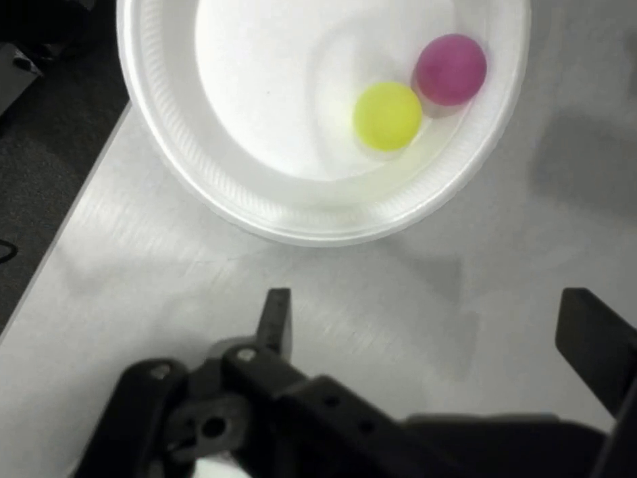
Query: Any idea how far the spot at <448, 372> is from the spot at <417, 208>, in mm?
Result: I get 156 millimeters.
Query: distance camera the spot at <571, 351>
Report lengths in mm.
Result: Close to 149 millimeters.
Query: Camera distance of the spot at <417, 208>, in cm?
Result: 31.4 centimeters.
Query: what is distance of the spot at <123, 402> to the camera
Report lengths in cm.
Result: It's about 9.9 centimeters away.
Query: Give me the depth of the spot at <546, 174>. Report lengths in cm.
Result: The spot at <546, 174> sits about 34.5 centimeters away.
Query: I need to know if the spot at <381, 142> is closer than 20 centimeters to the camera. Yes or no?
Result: no
